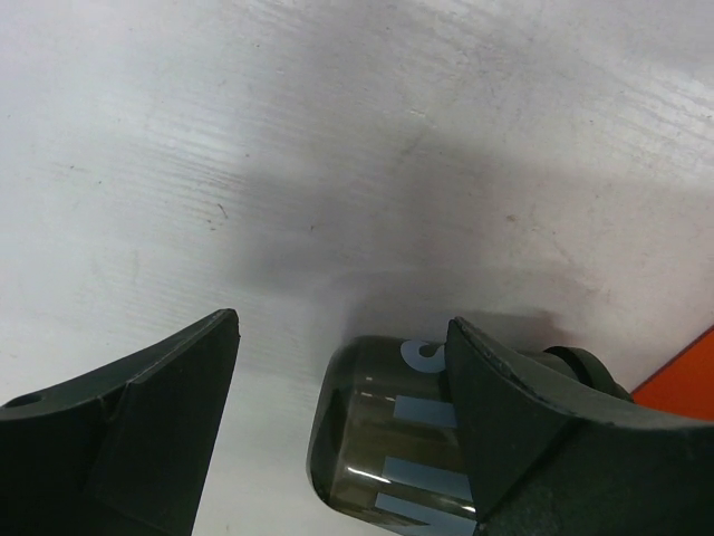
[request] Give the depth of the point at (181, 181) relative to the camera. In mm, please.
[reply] 157 mm
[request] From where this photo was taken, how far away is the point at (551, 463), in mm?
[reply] 68 mm
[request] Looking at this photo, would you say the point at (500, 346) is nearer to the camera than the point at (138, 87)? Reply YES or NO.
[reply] YES
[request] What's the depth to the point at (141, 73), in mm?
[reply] 140 mm
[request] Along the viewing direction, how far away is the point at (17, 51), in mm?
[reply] 136 mm
